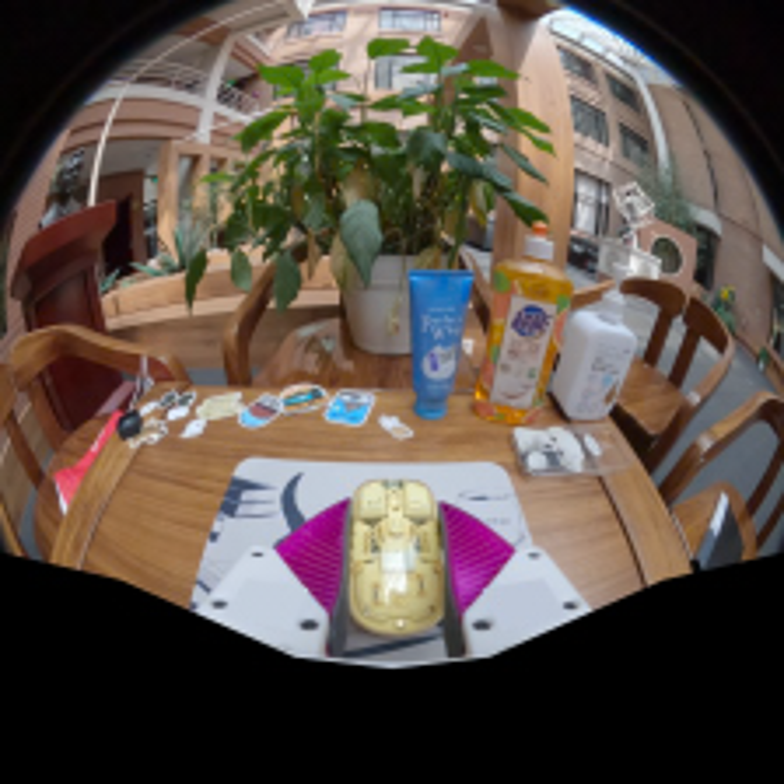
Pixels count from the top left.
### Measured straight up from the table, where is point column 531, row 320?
12.5cm

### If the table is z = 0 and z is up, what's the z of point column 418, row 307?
12.4cm

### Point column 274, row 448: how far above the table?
0.0cm

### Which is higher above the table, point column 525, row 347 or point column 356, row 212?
point column 356, row 212

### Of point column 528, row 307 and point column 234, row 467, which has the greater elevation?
point column 528, row 307

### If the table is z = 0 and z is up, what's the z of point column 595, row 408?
2.3cm

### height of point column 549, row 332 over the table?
11.7cm

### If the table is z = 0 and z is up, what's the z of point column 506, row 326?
11.4cm

